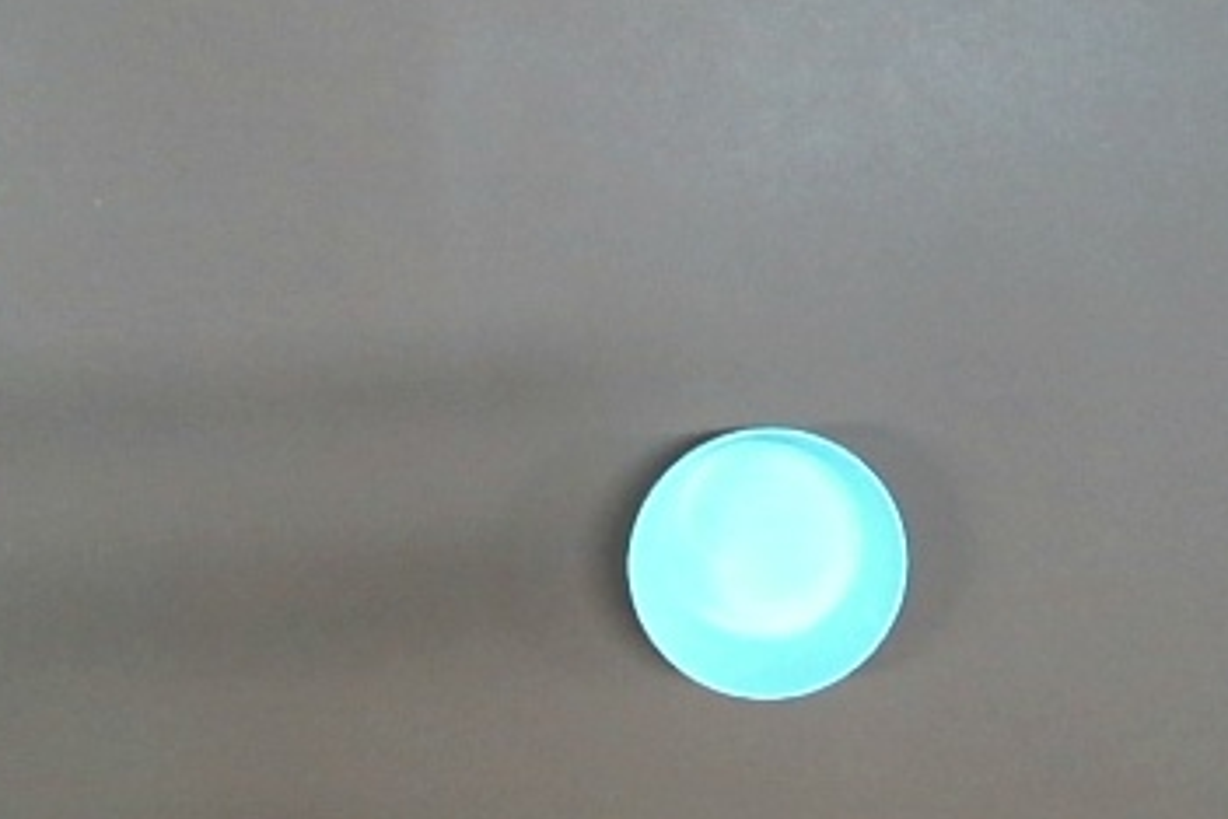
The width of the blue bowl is 12 centimeters.
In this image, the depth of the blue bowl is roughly 61 centimeters.
